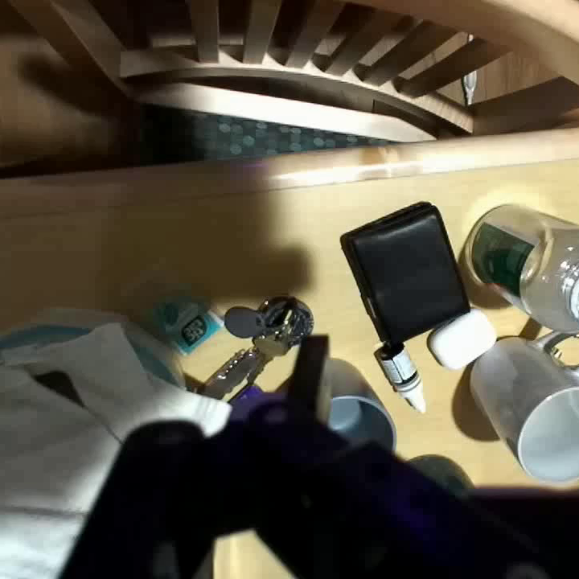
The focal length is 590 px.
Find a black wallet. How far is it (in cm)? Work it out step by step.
Position in the image: (398, 250)
Edges: (385, 216), (429, 329)
Size in pixels = sqrt((429 - 385)**2 + (329 - 216)**2) = 121 px
True size ~ 10.9 cm
Depth = focal length * true size / size in pixels = 590 * 10.9 / 121 = 53.1 cm
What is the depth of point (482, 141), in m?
0.515
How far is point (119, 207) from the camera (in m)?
0.461
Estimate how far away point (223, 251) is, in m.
0.489
